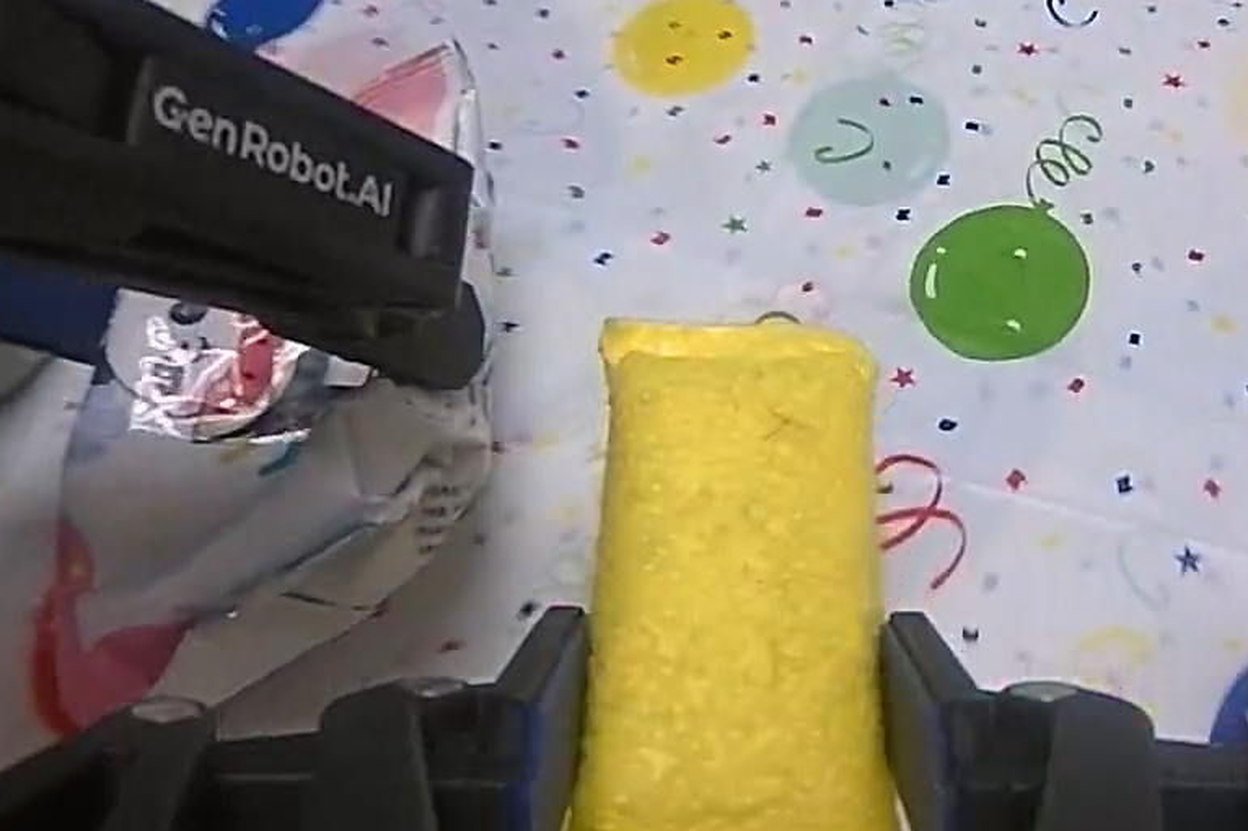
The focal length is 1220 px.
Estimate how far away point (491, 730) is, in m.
0.096
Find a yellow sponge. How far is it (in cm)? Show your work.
Location: (737, 597)
Endpoints: (590, 617), (882, 611)
Size in pixels = √((882 - 590)² + (617 - 611)²) = 292 px
True size ≈ 3.4 cm
Distance = focal length · true size / size in pixels = 1220 · 3.4 / 292 = 14.2 cm
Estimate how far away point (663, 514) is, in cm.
14.5
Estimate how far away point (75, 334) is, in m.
0.200
